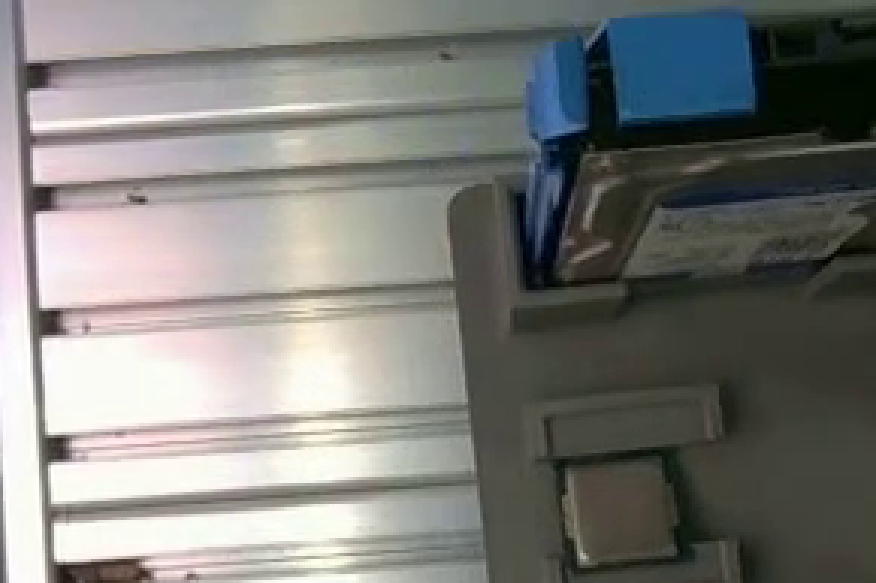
Operator: If the image were rotated by two quarter turns, would the disk at (768, 228) sit on the right or left?
Robot: left
Operator: A horizontal line sweeps up the photo from the bottom edge. Which of the disk at (768, 228) or the blue carrier bracket at (663, 67) does it touch first?
Robot: the disk
Operator: If this photo were flipped upside down, would the blue carrier bracket at (663, 67) appear below the disk at (768, 228)?
Robot: yes
Operator: Turning the image 90 degrees counterclockwise, in which half would the blue carrier bracket at (663, 67) land, bottom or top?
Robot: top
